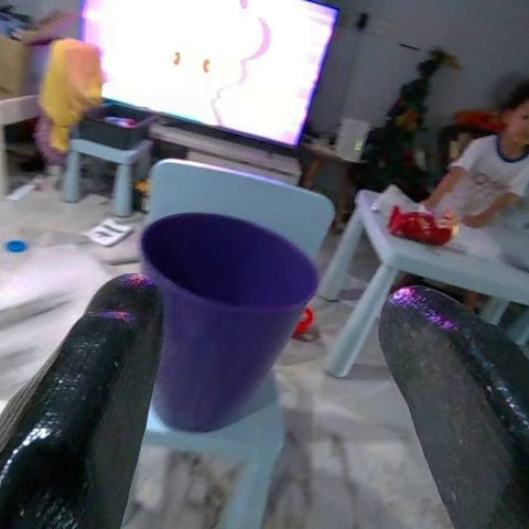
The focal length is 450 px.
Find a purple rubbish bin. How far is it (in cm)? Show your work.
Location: (237, 285)
Endpoints: (225, 216), (241, 409)
Size in the image = sqrt((241 - 225)^2 + (409 - 216)^2) = 194 px
Real size: about 33.2 cm
Distance from the camera = focal length * real size / size in the image = 450 * 33.2 / 194 = 77.0 cm
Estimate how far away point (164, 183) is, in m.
0.86
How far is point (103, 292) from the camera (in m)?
0.09
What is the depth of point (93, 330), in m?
0.07
